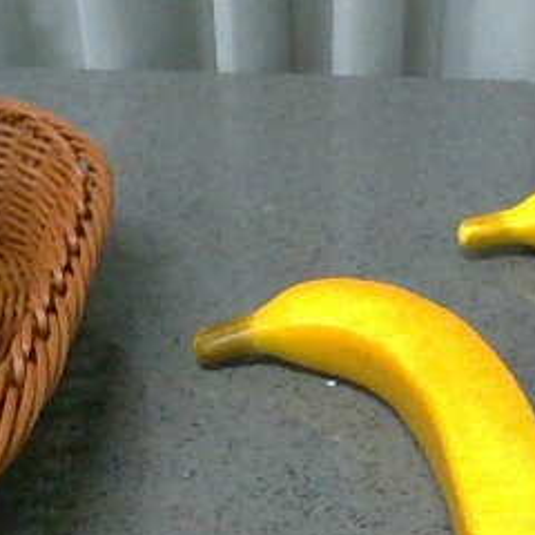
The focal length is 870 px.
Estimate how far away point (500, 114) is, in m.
0.576
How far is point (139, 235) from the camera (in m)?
0.446
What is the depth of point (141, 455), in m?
0.316
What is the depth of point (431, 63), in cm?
68.8
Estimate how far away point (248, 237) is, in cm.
44.7
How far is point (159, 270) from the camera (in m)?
0.421
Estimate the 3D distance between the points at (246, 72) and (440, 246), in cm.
26.8
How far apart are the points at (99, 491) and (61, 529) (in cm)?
2.0
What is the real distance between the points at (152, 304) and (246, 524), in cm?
14.0
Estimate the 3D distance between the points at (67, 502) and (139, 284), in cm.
13.1
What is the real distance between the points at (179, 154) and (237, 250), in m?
0.120
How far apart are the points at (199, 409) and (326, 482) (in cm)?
6.3
